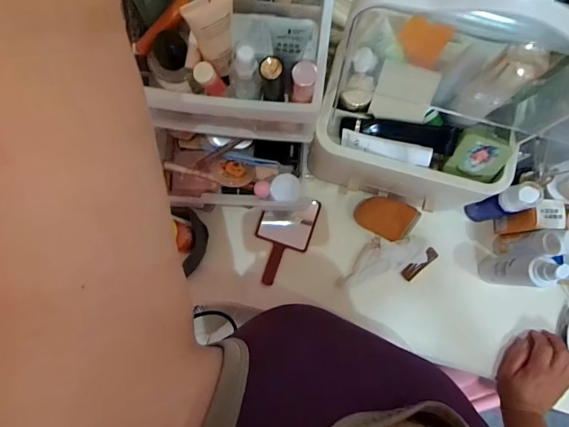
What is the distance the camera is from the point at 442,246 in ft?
1.98

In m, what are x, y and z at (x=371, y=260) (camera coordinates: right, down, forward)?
(0.139, 0.074, 0.580)

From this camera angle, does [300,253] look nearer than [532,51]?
No

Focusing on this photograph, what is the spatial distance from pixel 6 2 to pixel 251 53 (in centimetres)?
20.6

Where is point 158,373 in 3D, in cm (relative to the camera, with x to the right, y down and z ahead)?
(-5.8, 7.4, 16.9)

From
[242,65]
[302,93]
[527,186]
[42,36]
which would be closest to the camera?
[42,36]

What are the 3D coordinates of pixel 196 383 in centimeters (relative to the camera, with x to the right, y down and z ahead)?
(-4.1, 8.0, 17.1)

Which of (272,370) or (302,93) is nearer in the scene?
(302,93)

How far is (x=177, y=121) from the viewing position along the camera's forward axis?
467 millimetres

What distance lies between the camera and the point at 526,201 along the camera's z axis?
0.48 meters

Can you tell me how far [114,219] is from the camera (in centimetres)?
19.0

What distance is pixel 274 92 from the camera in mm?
379

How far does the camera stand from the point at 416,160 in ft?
1.51

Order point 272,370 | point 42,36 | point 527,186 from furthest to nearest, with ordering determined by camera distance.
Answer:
point 527,186 → point 272,370 → point 42,36

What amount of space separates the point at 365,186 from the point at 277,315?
25.3 cm

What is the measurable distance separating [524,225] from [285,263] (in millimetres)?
361

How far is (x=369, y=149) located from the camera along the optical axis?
0.47 m

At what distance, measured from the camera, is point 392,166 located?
470mm

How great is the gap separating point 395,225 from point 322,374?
261mm

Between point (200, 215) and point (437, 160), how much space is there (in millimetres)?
367

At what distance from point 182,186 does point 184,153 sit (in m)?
0.05

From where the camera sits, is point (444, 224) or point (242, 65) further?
point (444, 224)

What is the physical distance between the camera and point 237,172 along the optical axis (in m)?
0.49
